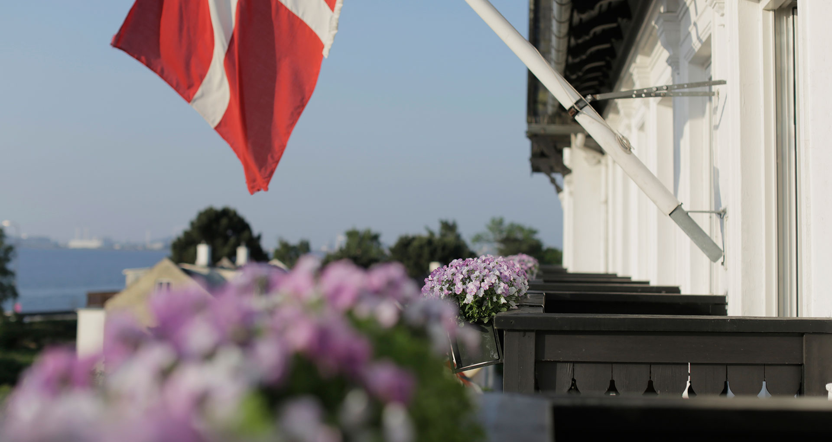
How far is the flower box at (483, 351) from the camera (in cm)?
369.1
